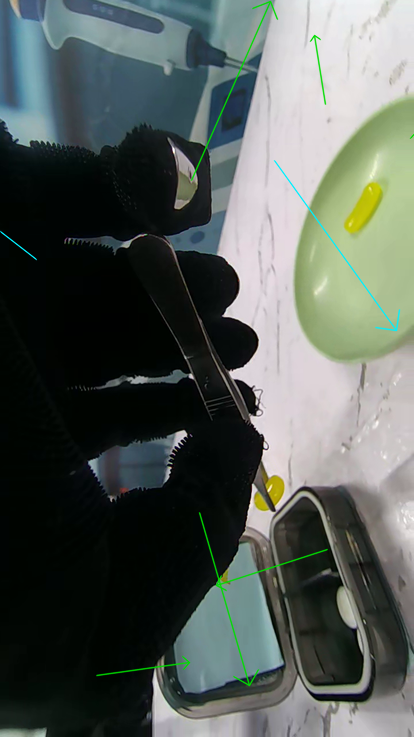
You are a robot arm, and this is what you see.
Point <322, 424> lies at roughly 0.17 m from the camera.
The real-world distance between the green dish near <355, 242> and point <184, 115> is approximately 0.47 m.
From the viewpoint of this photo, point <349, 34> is 0.18 m away.
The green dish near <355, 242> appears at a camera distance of 0.15 m.
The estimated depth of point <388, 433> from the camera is 0.13 m.
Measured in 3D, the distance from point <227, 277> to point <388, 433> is 0.09 m.
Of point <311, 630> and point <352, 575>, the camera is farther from point <311, 630>.
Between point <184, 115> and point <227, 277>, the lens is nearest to point <227, 277>.
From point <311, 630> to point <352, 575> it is 0.05 m.
